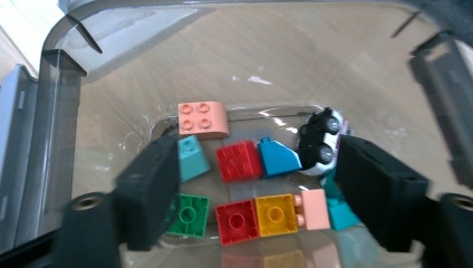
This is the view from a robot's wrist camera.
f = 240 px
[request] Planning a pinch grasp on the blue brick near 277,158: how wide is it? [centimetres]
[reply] It's about 3.0 cm across.
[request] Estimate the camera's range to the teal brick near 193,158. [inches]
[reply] It's 8.3 in away.
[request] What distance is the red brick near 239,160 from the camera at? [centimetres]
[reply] About 20.7 cm from the camera.
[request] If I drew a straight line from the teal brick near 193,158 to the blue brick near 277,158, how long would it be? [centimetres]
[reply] Looks like 7.2 cm.
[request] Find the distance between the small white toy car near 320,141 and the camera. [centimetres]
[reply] I'd say 21.3 cm.
